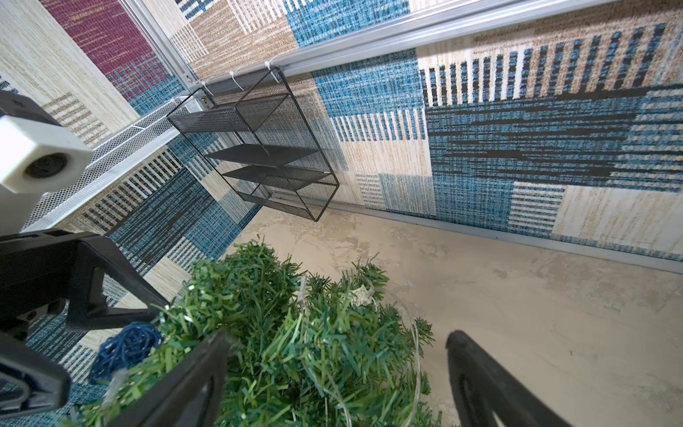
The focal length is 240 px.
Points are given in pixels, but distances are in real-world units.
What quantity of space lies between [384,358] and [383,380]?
1.8 centimetres

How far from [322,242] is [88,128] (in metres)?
0.605

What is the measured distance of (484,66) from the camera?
34.0cm

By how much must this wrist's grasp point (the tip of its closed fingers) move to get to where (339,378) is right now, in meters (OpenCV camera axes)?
(0.001, 0.049, 0.058)

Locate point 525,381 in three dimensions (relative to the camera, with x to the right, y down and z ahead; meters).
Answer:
(0.264, 0.222, 0.335)

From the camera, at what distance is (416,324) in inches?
12.67

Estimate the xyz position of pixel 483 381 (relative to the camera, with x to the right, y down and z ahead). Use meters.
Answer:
(0.045, 0.048, 0.073)

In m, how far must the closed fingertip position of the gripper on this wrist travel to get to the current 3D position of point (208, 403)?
0.048

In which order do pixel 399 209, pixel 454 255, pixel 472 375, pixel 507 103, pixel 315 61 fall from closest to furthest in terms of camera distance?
pixel 472 375 → pixel 507 103 → pixel 315 61 → pixel 454 255 → pixel 399 209

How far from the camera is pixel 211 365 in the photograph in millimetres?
84

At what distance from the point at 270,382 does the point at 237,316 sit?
0.151 ft

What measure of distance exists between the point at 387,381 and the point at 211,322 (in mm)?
126

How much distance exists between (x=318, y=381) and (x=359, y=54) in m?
0.386

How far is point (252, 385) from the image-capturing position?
5.62 inches

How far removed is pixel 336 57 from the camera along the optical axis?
379 millimetres

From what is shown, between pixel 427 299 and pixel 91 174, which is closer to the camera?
pixel 427 299

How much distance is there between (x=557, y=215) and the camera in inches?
17.31

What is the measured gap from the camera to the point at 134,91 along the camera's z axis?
2.009ft

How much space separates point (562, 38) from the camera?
0.933 feet

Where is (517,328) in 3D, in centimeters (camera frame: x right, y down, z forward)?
(28.4, 17.3, 37.7)

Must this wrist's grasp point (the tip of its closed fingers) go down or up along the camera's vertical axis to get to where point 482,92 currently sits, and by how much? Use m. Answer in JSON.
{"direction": "up", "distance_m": 0.220}

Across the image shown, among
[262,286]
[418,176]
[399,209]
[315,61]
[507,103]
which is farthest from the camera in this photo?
[399,209]

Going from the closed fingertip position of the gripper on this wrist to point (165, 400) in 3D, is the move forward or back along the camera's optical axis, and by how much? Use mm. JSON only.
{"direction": "back", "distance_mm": 32}

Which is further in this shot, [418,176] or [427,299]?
[418,176]

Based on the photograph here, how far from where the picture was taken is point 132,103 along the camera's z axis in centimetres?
61.3

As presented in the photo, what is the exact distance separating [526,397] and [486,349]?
0.393 meters

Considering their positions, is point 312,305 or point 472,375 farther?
point 312,305
